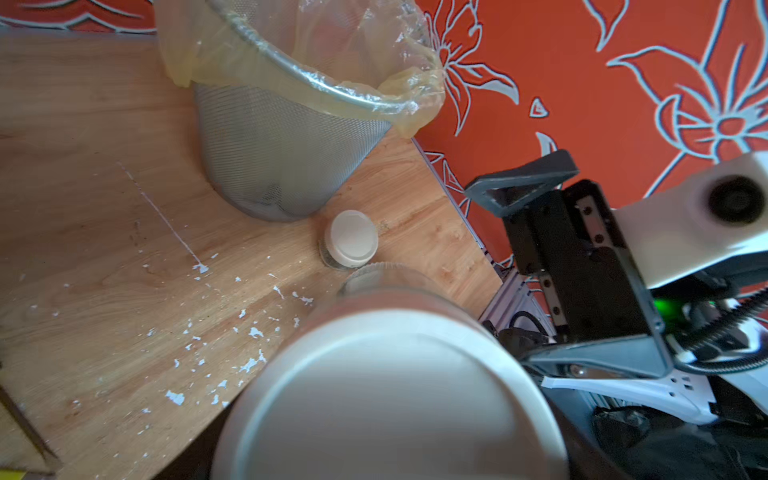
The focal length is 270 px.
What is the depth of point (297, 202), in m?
0.41
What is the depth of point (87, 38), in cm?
38.7
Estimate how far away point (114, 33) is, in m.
0.41
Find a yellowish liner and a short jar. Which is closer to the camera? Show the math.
Yellowish liner: pixel (411, 82), depth ≈ 28.7 cm
Short jar: pixel (351, 239), depth ≈ 40.9 cm
Comparison: 28.7 < 40.9
Closer: yellowish liner
